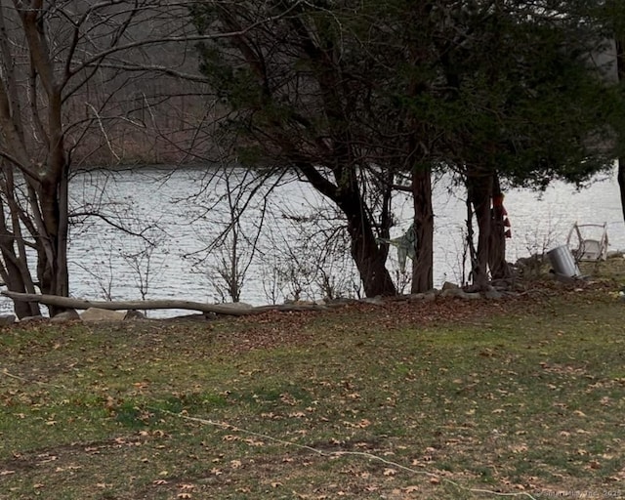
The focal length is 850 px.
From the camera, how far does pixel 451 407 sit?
5.74 m

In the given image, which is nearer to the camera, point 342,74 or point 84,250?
point 342,74

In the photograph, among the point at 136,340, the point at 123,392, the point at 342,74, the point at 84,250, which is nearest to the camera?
the point at 123,392

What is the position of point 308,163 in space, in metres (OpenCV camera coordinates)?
(-0.06, -1.13, 11.13)

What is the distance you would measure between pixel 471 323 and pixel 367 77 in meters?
3.24

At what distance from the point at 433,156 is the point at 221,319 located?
10.2 feet

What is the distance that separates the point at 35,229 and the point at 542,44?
6900mm

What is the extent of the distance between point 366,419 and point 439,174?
5989 millimetres

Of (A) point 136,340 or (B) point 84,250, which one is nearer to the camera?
(A) point 136,340

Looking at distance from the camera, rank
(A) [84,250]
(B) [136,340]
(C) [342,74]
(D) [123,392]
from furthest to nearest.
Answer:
1. (A) [84,250]
2. (C) [342,74]
3. (B) [136,340]
4. (D) [123,392]

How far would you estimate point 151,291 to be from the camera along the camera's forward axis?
15.0 metres

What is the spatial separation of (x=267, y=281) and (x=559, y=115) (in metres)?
6.42

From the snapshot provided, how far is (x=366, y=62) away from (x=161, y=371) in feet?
16.3

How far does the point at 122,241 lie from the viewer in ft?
58.2

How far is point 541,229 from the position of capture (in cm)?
1919

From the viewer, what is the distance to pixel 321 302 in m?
10.9

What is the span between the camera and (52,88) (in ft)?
33.1

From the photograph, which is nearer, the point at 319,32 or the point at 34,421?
the point at 34,421

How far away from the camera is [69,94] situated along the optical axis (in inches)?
413

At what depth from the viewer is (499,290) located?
1175cm

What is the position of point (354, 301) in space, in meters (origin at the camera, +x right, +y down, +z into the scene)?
(0.53, 0.66, 10.93)

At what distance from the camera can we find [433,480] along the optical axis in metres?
4.28

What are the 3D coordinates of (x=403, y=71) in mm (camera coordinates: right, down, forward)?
(998, -1949, 9297)
